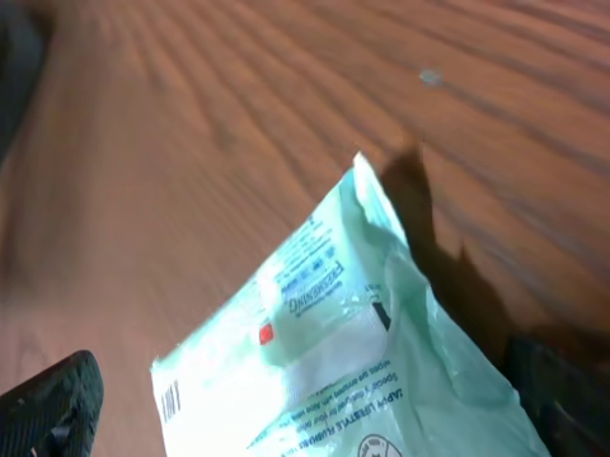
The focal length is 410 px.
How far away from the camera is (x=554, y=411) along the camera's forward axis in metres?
0.082

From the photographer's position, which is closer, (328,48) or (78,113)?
(328,48)

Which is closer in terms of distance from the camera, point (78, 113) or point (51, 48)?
point (78, 113)

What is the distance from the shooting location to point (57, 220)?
0.288 metres

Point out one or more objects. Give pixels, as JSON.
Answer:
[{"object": "packet", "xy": [338, 343]}, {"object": "small barcode", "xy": [169, 405]}]

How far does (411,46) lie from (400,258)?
0.067 m

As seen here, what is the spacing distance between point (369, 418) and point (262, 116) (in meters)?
0.117

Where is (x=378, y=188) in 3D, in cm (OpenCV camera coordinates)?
(2.0, -1.1, 11.5)

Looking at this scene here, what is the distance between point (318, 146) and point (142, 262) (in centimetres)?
11.5

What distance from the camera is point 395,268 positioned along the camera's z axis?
0.105 metres

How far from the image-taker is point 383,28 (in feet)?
0.438

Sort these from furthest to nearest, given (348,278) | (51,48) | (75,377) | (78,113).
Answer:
(51,48) > (78,113) > (348,278) > (75,377)

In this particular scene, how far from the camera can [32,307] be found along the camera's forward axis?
294 mm

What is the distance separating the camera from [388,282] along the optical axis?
0.341 feet

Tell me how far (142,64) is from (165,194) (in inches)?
3.75

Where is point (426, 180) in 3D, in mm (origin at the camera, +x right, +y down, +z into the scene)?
(34, -13, 115)

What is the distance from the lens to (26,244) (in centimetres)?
32.4

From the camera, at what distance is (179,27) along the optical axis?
0.221 m
